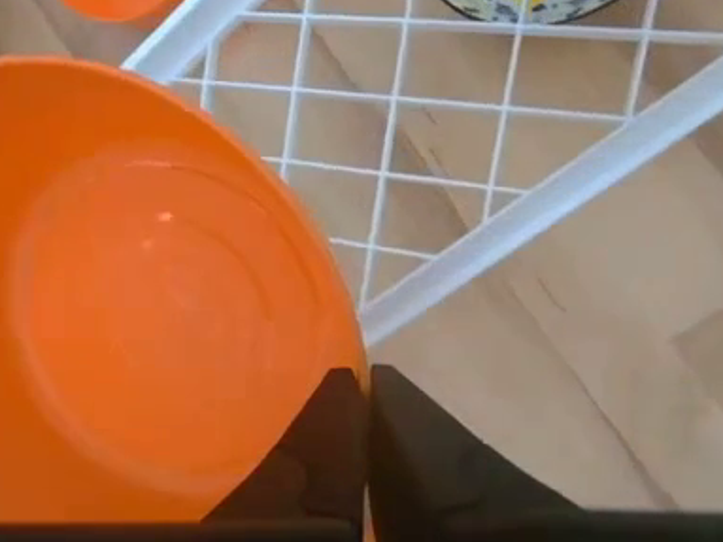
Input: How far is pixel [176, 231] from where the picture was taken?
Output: The depth is 14.3 cm.
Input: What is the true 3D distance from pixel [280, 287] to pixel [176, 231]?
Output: About 2.9 cm.
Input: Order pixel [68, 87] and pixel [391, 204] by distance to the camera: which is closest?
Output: That's pixel [68, 87].
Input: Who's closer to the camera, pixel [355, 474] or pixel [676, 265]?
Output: Pretty sure it's pixel [355, 474].
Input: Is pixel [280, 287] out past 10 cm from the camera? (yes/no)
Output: yes
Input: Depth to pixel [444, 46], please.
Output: It's 35.3 cm away.
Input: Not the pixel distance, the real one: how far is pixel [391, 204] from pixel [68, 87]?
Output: Estimated: 26.1 cm.
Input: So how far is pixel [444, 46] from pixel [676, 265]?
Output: roughly 17.0 cm
